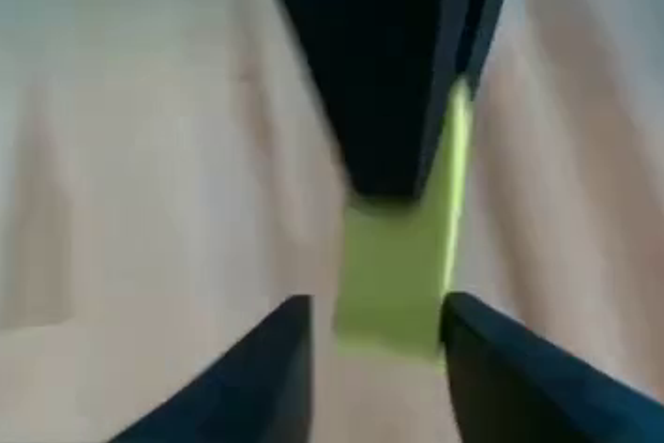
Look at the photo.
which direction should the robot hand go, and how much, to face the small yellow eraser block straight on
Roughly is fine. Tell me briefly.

Correction is 0.00 m right and 0.02 m up.

